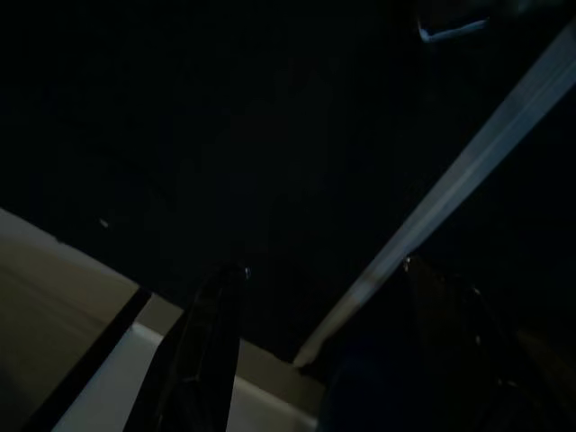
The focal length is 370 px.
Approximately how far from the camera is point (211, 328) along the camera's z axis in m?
0.079
